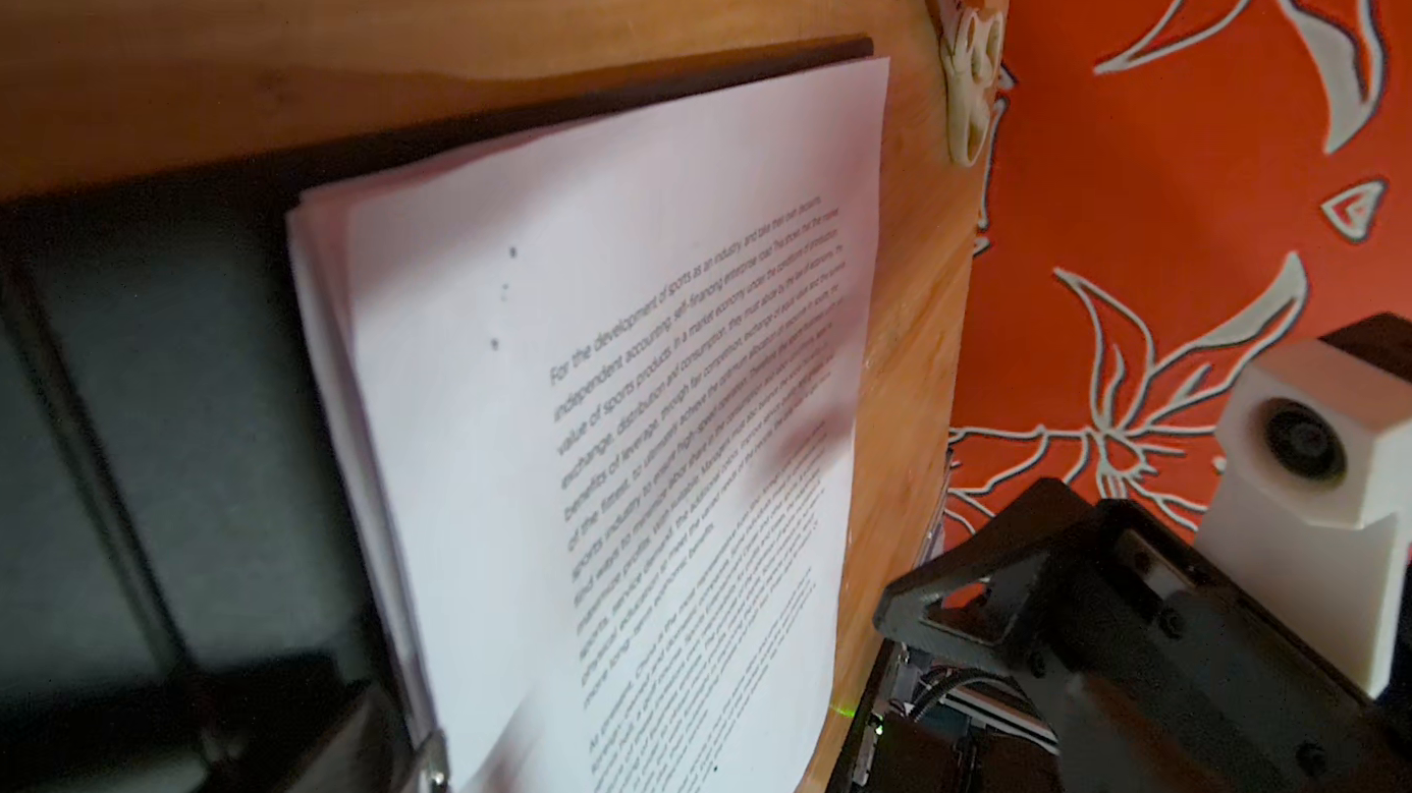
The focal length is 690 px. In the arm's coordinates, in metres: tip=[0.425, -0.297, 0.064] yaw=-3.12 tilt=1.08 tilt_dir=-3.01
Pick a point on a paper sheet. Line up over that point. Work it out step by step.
Paper sheet: pixel (593, 295)
Spot straight below the gripper: (493, 615)
Gap right in the image ≈ 0.029 m
Gap up in the image ≈ 0.042 m
Image right, in the arm's axes = (cos(yaw), sin(yaw)) = (cos(-3.12), sin(-3.12)) = (-1.000, -0.022)
Image up, in the arm's axes = (-sin(yaw), cos(yaw)) = (0.022, -1.000)
Move = gap right × image right + gap up × image up = 0.029 × (-1.000, -0.022) + 0.042 × (0.022, -1.000) = (-0.028, -0.043) m
Target = tip + move = (0.425, -0.297) + (-0.028, -0.043) = (0.397, -0.340) m
Length of the move = √((-0.028)² + (-0.043)²) = 0.051 m
Lined up already (within 0.02 m)? 0.051 ≥ 0.02, so no
